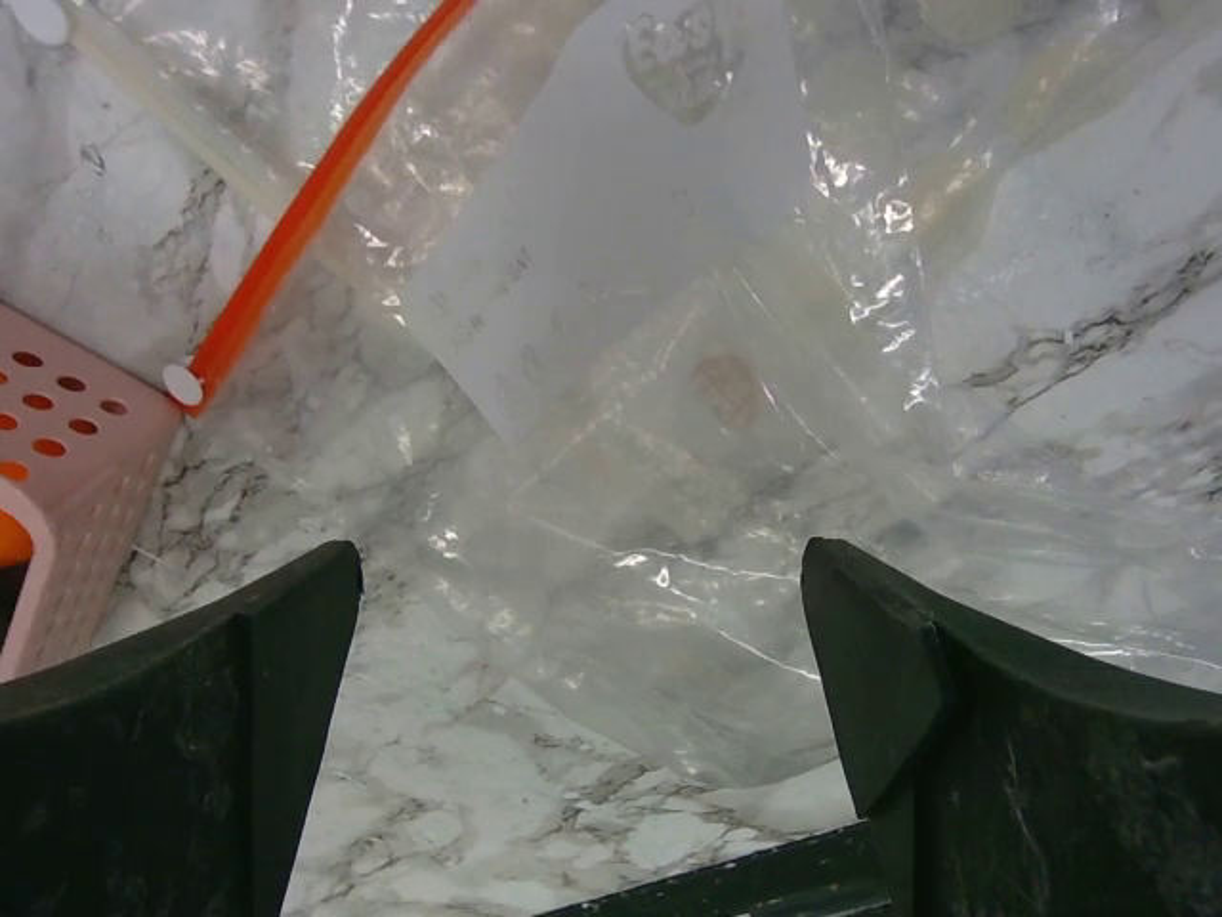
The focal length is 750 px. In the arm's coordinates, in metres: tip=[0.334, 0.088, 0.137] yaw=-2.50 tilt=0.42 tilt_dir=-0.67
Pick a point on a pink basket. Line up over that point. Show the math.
Pink basket: pixel (86, 430)
Where the gripper would land: (627, 351)
Gap right in the image ≈ -0.170 m
Gap up in the image ≈ -0.017 m
Image right, in the arm's axes = (cos(yaw), sin(yaw)) = (cos(-2.50), sin(-2.50)) = (-0.801, -0.598)
Image up, in the arm's axes = (-sin(yaw), cos(yaw)) = (0.598, -0.801)
Move = gap right × image right + gap up × image up = -0.170 × (-0.801, -0.598) + (-0.017) × (0.598, -0.801) = (0.126, 0.115) m
Target = tip + move = (0.334, 0.088) + (0.126, 0.115) = (0.460, 0.203) m
Distance to move = √(0.126² + 0.115²) = 0.171 m
Lined up before the move (within 0.02 m)? 0.171 ≥ 0.02, so no
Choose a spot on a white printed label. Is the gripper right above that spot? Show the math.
White printed label: pixel (655, 157)
Where the gripper would land: (627, 351)
Gap right in the image ≈ 0.007 m
Gap up in the image ≈ 0.062 m
Image right, in the arm's axes = (cos(yaw), sin(yaw)) = (cos(-2.50), sin(-2.50)) = (-0.801, -0.598)
Image up, in the arm's axes = (-sin(yaw), cos(yaw)) = (0.598, -0.801)
Move = gap right × image right + gap up × image up = 0.007 × (-0.801, -0.598) + 0.062 × (0.598, -0.801) = (0.031, -0.054) m
Target = tip + move = (0.334, 0.088) + (0.031, -0.054) = (0.365, 0.034) m
Distance to move = √(0.031² + (-0.054)²) = 0.062 m
Lined up (within 0.02 m)? 0.062 ≥ 0.02, so no
